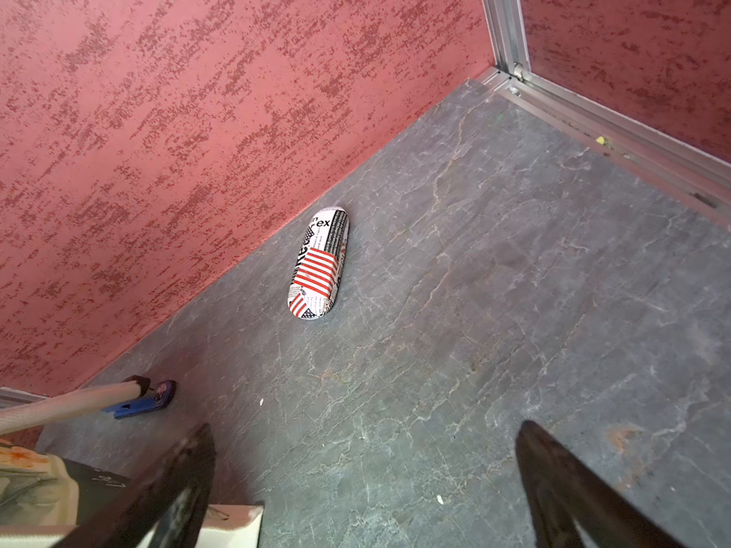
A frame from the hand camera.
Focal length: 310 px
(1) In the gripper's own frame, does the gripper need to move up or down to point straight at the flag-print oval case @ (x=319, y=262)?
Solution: down
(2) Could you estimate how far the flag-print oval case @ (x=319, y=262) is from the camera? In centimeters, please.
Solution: about 39.7 centimetres
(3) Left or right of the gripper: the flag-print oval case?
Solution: left
